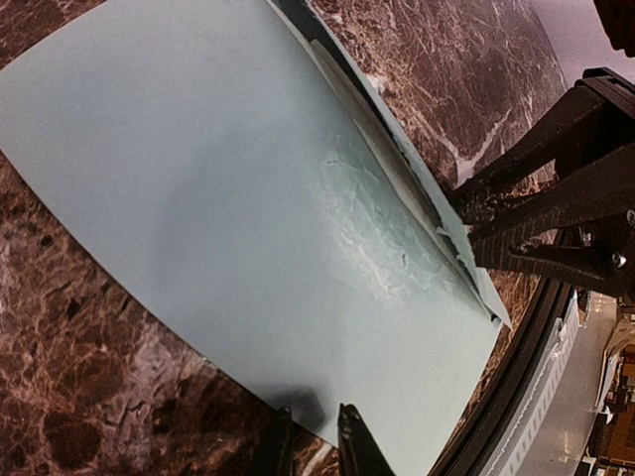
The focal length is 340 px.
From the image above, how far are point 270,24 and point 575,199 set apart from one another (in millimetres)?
115

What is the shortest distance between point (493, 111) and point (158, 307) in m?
0.213

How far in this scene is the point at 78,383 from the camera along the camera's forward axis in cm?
6.5

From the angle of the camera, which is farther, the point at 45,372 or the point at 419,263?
the point at 419,263

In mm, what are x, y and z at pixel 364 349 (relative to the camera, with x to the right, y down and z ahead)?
(19, 37, 111)

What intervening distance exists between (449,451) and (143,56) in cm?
21.0

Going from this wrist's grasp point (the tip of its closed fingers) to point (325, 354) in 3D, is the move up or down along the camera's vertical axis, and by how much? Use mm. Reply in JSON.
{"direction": "up", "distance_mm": 18}

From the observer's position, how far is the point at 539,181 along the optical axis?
0.728ft

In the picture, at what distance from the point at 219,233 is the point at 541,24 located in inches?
20.66

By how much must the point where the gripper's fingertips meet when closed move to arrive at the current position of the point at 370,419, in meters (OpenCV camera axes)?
(0.020, 0.012, 0.018)

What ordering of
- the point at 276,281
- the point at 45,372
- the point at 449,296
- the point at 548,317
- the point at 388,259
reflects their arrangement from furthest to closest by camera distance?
the point at 548,317 → the point at 449,296 → the point at 388,259 → the point at 276,281 → the point at 45,372

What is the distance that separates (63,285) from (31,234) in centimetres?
1.5

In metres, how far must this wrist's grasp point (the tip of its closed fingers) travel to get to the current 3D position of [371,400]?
0.028

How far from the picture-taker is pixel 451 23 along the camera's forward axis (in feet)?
0.561

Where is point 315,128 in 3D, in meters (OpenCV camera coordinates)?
(0.002, -0.036, 0.106)

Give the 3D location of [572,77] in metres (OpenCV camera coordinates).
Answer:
(0.430, -0.263, 0.394)

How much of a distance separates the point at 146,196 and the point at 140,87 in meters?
0.030

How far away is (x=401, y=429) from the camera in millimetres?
119

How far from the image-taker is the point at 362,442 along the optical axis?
7.1cm

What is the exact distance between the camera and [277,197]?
0.097 m

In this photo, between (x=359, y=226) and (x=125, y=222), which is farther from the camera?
(x=359, y=226)

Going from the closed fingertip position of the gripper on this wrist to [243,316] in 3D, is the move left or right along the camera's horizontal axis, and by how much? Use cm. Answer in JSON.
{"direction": "left", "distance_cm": 2.0}

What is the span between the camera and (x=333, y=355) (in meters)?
0.104

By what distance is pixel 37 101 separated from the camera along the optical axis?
62 millimetres

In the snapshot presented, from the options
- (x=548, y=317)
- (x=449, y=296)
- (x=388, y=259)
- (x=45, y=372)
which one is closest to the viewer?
(x=45, y=372)

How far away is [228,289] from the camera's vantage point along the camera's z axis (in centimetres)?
8.8
